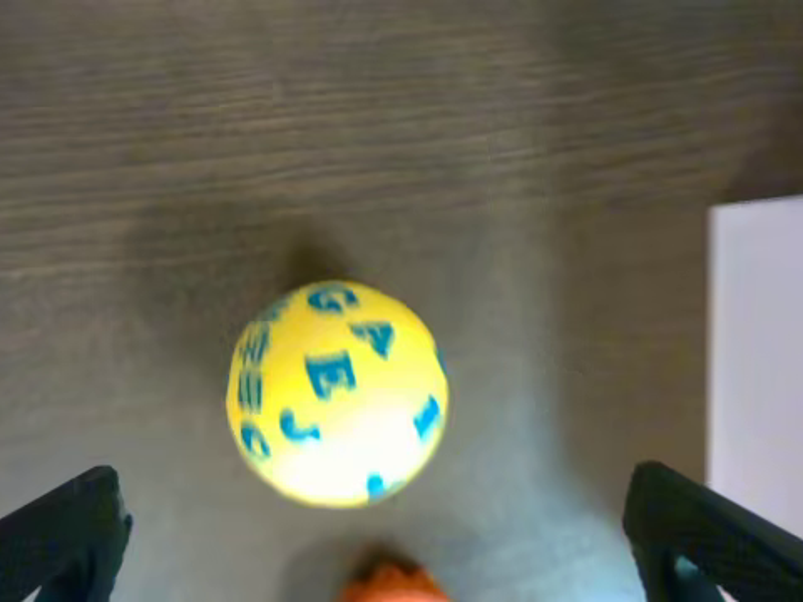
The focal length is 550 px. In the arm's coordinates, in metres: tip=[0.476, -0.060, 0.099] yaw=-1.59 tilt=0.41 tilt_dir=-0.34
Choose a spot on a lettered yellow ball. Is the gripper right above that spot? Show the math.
Lettered yellow ball: at (337, 385)
Going straight down, the gripper lands at: (354, 423)
Gap right in the image ≈ -0.004 m
Gap up in the image ≈ 0.010 m
Image right, in the arm's axes = (cos(yaw), sin(yaw)) = (cos(-1.59), sin(-1.59)) = (-0.019, -1.000)
Image up, in the arm's axes = (-sin(yaw), cos(yaw)) = (1.000, -0.019)
Move = gap right × image right + gap up × image up = -0.004 × (-0.019, -1.000) + 0.010 × (1.000, -0.019) = (0.010, 0.004) m
Target = tip + move = (0.476, -0.060) + (0.010, 0.004) = (0.486, -0.056) m
Distance to move = √(0.010² + 0.004²) = 0.011 m
Lined up (within 0.02 m)? 0.011 < 0.02, so yes
